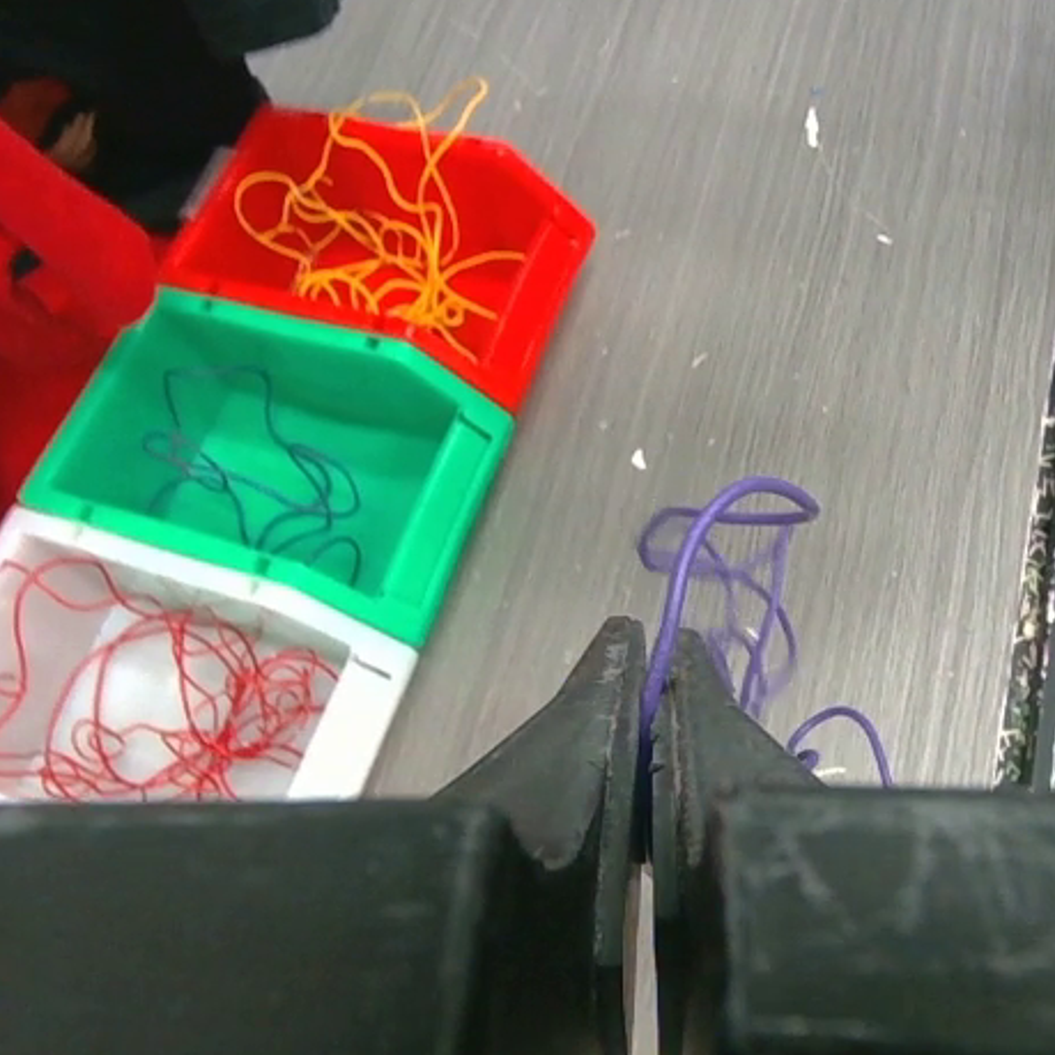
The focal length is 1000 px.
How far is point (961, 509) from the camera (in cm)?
47.4
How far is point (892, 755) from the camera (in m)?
0.43
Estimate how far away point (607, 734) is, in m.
0.10
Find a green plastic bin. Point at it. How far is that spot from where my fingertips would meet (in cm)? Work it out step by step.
Where the fingertips would meet: pixel (642, 642), depth ≈ 14.9 cm
Green plastic bin: pixel (270, 447), depth ≈ 51.8 cm
Forward = object depth − fingertip depth = 51.8 − 14.9 = 36.9 cm
Right of the fingertips ≈ -20.1 cm
Down from the fingertips ≈ -5.8 cm
Distance = √(forward² + right² + down²) = √(36.9² + (-20.1)² + (-5.8)²) = 42.4 cm
